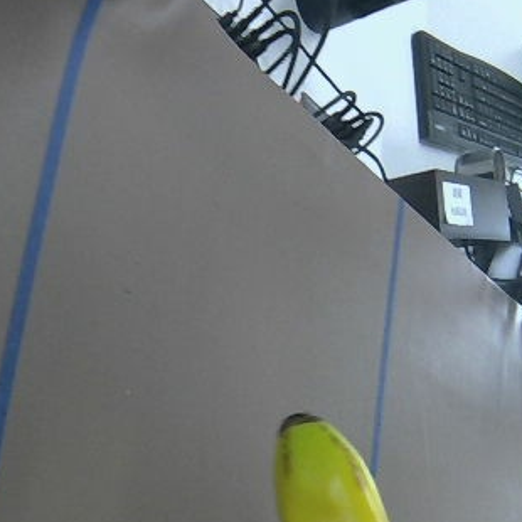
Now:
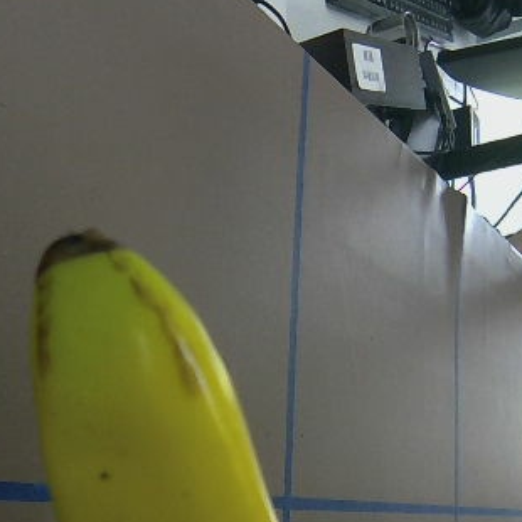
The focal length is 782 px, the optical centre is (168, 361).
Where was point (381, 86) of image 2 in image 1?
[468, 221]
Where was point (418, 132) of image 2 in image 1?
[501, 258]
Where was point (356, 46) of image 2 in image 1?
[446, 184]
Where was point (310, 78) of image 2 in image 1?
[403, 224]
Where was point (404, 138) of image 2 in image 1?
[487, 267]
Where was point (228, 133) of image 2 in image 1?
[325, 276]
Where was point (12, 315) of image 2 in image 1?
[130, 447]
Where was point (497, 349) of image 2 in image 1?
out of view
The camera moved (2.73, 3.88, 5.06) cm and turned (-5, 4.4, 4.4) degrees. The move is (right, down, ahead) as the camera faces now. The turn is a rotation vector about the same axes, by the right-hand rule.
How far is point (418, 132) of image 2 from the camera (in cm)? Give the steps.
Same point in image 1: (501, 258)
Lens distortion: small
With the camera's turn undone = (501, 258) rotated by (5, -4.4, -4.4) degrees = (426, 169)
Shift in y = 169 − 132 = 37 px
Pixels from centre = 169 − 361 = -192 px
Depth = (focal length × move down − pixels from centre × move ahead) ÷ shift = (782 × 3.88 − (-192) × 5.06) ÷ 37 = (3034.16 − (-971.52)) ÷ 37 = 4005.68 ÷ 37 = 108.3 cm
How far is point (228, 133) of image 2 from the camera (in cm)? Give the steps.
Same point in image 1: (325, 276)
Lens distortion: small
With the camera's turn undone = (325, 276) rotated by (5, -4.4, -4.4) degrees = (256, 198)
Shift in y = 198 − 133 = 65 px
Pixels from centre = 198 − 361 = -163 px
Depth = (focal length × move down − pixels from centre × move ahead) ÷ shift = (782 × 3.88 − (-163) × 5.06) ÷ 65 = (3034.16 − (-824.78)) ÷ 65 = 3858.94 ÷ 65 = 59.4 cm
